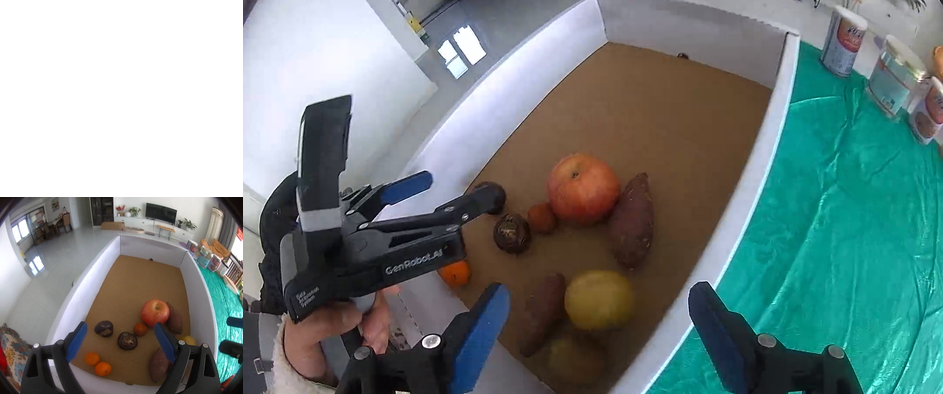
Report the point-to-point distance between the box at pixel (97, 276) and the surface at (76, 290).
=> ~9 cm
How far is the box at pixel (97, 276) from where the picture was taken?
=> ~24 cm
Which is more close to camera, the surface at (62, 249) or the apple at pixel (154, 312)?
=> the apple at pixel (154, 312)
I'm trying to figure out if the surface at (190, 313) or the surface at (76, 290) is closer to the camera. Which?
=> the surface at (76, 290)
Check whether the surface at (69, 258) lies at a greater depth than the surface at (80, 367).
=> yes
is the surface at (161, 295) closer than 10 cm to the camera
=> no
